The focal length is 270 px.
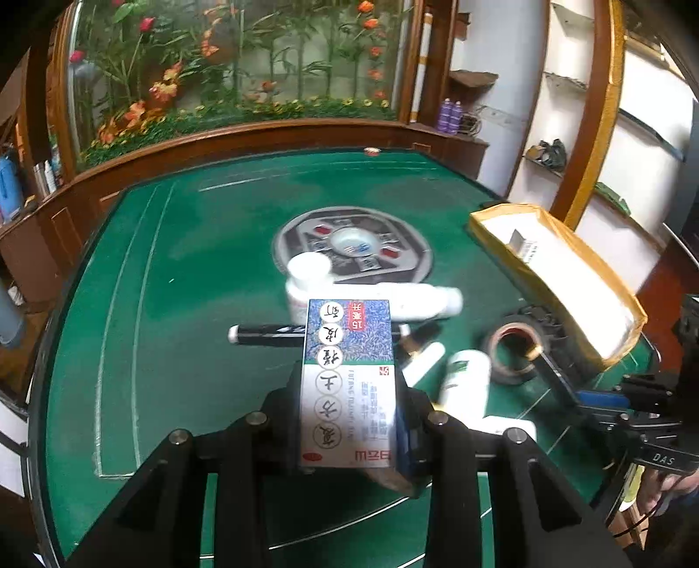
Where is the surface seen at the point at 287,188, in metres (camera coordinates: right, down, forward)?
(-0.093, -0.166, 0.389)

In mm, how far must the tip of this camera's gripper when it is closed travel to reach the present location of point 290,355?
69

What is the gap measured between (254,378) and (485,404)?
16.6cm

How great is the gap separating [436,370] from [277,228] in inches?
9.07

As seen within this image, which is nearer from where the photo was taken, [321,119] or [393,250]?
[393,250]

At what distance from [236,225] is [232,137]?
84.6 cm

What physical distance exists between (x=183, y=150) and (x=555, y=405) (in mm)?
1230

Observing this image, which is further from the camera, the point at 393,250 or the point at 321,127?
the point at 321,127

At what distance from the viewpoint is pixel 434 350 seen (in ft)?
0.617

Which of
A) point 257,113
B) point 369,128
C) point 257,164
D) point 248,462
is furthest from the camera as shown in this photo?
point 369,128

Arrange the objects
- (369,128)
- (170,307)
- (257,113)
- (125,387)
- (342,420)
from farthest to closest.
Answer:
(369,128)
(257,113)
(170,307)
(125,387)
(342,420)

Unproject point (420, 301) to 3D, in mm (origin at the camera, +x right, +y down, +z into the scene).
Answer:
(56, 5, 202)

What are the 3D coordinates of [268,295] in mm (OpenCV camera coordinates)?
(-68, 0, 224)

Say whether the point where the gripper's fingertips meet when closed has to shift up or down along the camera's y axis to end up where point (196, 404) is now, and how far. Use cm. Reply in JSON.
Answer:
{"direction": "down", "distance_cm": 3.8}

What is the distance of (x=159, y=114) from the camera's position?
687 millimetres

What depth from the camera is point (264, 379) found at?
16.9 cm

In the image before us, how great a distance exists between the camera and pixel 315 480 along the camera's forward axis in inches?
5.01

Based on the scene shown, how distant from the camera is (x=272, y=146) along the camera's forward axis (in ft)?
3.204

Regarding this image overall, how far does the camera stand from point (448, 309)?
21.0 cm

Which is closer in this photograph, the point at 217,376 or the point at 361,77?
the point at 217,376

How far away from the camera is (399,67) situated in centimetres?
97.8

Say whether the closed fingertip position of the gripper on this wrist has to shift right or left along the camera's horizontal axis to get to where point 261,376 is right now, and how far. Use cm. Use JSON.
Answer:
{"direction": "left", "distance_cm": 5.8}

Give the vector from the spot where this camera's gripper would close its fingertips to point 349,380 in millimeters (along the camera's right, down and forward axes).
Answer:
(1, -4, -38)

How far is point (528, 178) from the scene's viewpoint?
1.026 meters

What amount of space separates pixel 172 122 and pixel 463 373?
1221 millimetres

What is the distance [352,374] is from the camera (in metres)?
0.094

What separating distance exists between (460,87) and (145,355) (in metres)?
1.711
